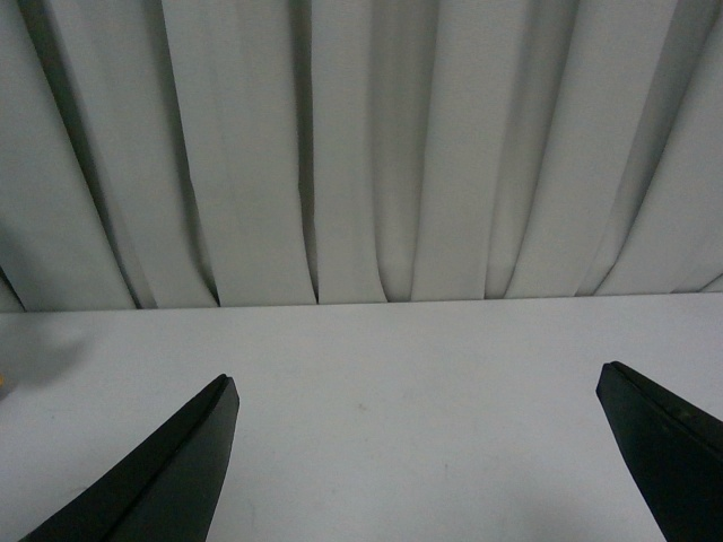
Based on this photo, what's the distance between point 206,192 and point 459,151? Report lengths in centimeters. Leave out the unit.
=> 27.4
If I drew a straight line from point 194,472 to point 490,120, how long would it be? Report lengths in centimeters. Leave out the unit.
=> 44.5
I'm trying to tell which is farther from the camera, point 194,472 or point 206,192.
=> point 206,192
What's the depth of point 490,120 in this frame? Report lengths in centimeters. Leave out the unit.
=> 44.9
